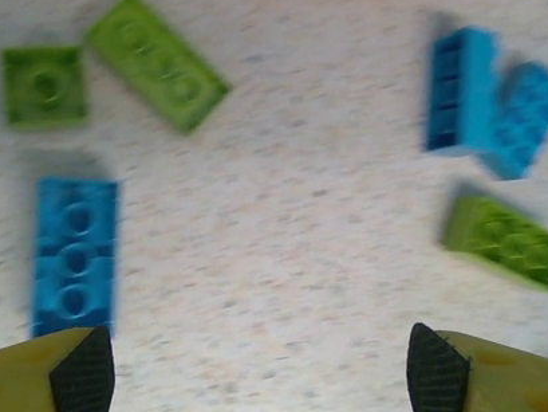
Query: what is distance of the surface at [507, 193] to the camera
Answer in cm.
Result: 30.7 cm
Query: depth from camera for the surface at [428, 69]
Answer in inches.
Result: 11.4 in
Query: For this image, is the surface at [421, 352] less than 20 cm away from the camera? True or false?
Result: true
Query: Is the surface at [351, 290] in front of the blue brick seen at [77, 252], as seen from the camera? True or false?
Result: false
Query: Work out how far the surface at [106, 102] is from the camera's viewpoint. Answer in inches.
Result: 9.0 in
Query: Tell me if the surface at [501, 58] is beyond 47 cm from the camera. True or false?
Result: false
